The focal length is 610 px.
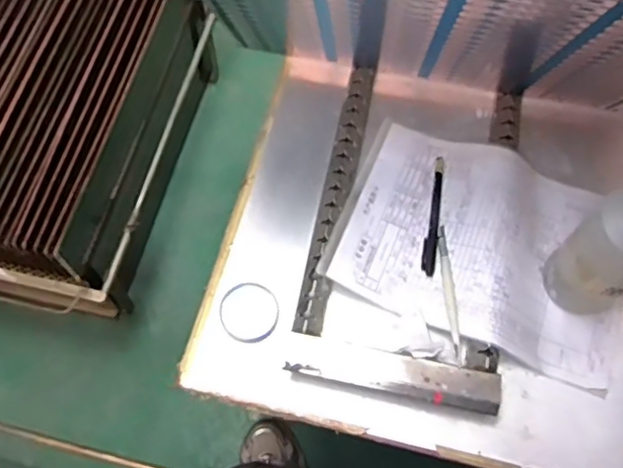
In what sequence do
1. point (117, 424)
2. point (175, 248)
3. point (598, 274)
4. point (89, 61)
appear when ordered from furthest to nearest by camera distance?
point (175, 248) → point (117, 424) → point (89, 61) → point (598, 274)

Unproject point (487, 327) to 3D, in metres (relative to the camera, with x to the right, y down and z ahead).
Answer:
(0.165, 0.088, 0.570)

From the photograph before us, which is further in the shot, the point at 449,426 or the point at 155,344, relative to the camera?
the point at 155,344

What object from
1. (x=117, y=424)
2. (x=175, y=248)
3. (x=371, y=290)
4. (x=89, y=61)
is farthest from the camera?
(x=175, y=248)

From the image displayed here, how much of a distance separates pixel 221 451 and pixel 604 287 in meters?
0.695

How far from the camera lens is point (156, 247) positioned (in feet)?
3.840

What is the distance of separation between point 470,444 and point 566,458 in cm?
8.7

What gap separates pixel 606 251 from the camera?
49.7 centimetres

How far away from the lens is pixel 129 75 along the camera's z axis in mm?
911

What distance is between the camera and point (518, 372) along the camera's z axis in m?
0.577

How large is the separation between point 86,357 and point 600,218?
35.02 inches

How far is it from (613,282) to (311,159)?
0.331m

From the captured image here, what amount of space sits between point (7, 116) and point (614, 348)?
0.851 meters

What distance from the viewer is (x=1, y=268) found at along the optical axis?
0.900m

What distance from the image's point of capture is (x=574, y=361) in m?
0.581

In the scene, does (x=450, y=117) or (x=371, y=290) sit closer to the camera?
(x=371, y=290)

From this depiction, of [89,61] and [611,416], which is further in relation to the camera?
[89,61]

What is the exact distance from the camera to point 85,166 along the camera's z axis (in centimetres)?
85.7

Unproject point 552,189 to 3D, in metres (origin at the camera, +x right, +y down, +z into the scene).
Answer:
(0.258, -0.048, 0.650)

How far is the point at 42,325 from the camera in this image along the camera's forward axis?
1102 millimetres

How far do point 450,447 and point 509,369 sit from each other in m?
0.094

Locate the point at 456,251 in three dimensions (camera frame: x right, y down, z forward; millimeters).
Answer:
(146, 17, 611)

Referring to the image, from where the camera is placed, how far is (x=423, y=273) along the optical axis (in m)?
0.606
